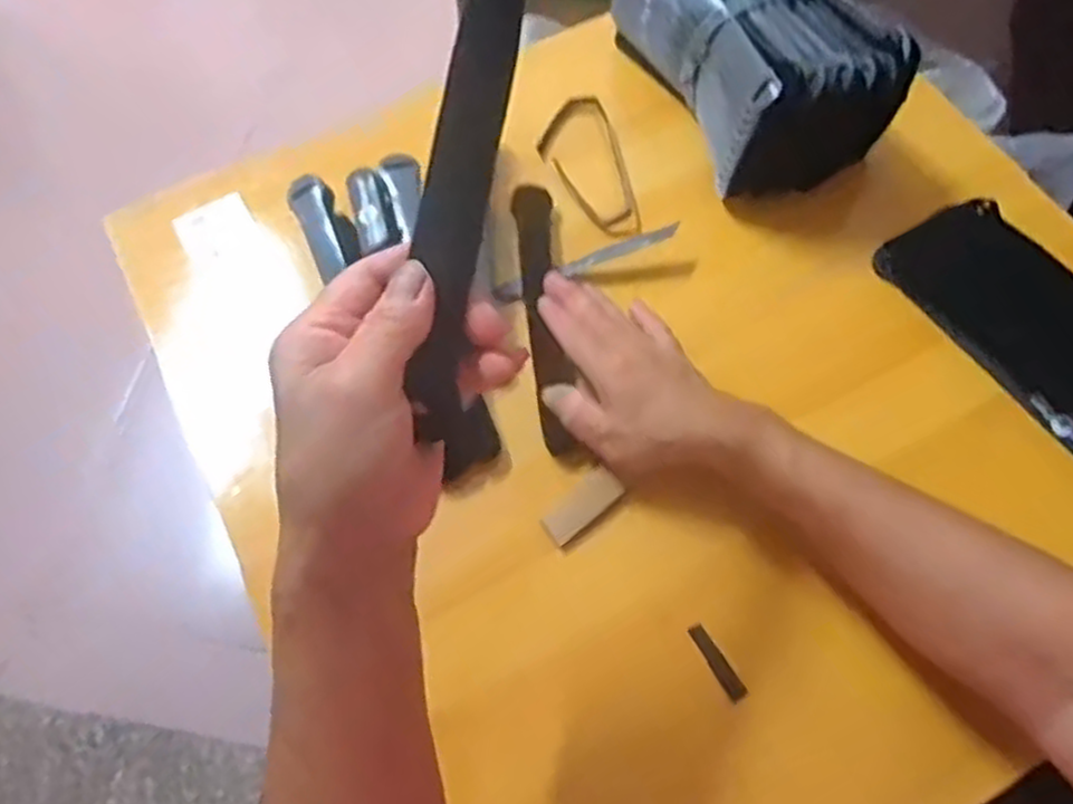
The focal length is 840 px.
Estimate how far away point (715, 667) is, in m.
0.454
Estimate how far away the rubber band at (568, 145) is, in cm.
61.5
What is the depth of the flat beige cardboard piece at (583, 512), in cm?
49.7
